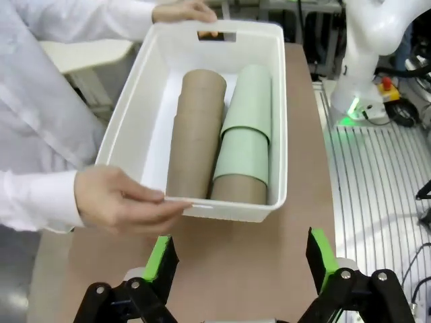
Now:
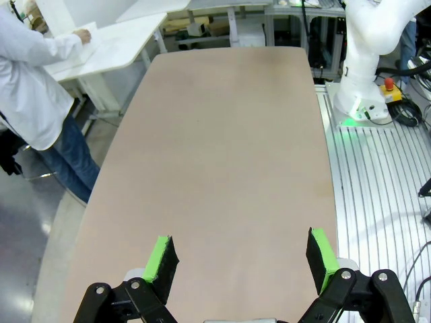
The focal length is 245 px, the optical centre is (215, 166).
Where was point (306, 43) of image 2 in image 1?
[300, 38]
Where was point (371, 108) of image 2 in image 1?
[369, 107]
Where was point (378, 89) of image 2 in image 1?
[376, 88]
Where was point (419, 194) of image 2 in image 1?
[417, 197]
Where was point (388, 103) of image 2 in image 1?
[385, 103]
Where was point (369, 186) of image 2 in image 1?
[366, 187]
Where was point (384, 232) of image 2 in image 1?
[381, 233]
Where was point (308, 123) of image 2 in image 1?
[307, 123]
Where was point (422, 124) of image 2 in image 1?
[419, 125]
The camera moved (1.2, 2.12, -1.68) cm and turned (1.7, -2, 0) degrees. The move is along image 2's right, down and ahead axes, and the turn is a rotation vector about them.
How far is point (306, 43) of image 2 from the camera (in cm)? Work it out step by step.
In image 1: (300, 38)
Lens distortion: too large to triangulate
Depth by eye ≈ 166.2 cm
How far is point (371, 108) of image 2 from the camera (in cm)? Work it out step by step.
In image 1: (369, 107)
Lens distortion: too large to triangulate
Depth by eye ≈ 72.7 cm
